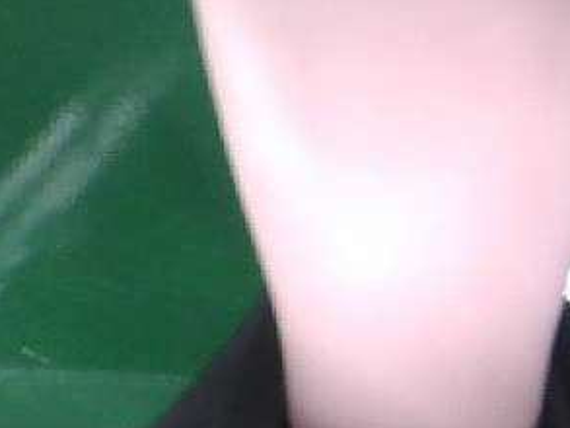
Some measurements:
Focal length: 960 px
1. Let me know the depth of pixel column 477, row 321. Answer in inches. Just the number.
3.7
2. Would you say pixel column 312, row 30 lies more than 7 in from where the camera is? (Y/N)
N.
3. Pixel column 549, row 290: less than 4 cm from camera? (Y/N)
N.
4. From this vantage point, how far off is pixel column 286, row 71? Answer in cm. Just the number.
8.1
